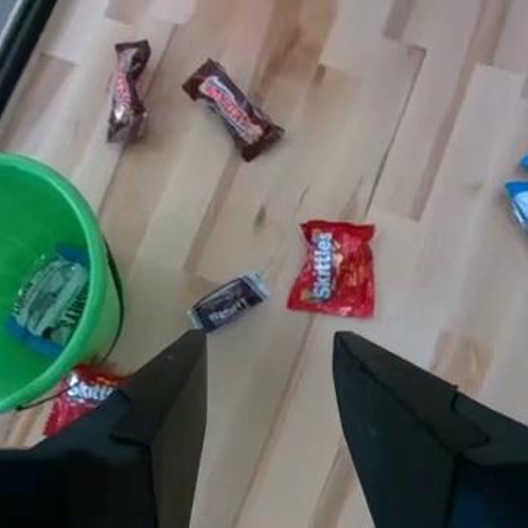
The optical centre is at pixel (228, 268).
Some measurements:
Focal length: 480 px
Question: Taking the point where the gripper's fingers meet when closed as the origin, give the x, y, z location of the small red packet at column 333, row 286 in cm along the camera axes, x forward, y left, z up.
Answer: (27.9, -7.6, 0.4)

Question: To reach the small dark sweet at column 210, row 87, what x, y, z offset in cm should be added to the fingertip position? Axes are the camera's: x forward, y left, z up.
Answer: (30.6, 2.6, 17.8)

